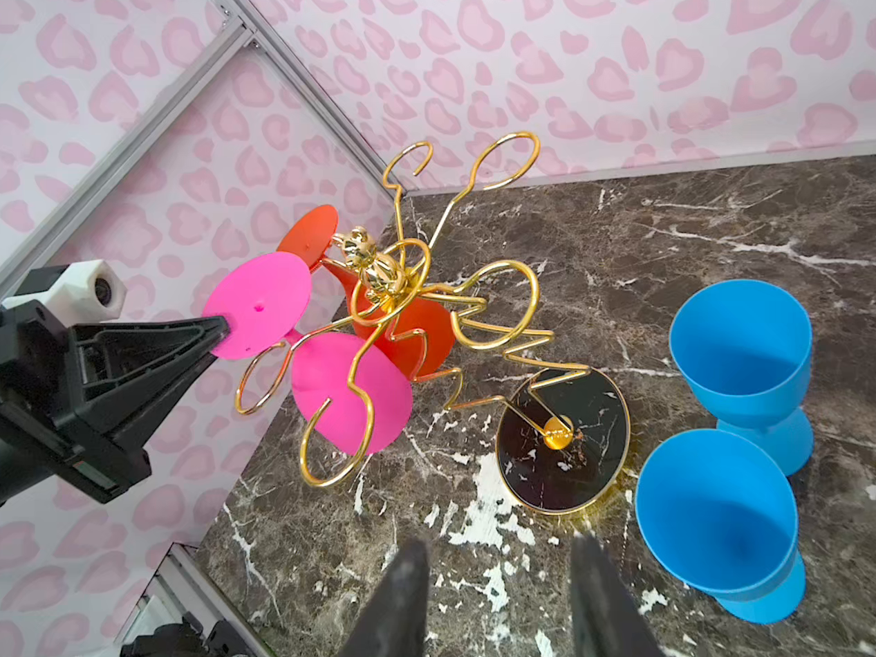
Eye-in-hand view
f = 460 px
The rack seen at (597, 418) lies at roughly 48.4cm from the camera.
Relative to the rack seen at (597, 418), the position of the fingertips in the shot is lower.
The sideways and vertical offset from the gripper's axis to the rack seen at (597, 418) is 10.5cm to the right and 23.3cm down.
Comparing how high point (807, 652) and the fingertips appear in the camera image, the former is lower.
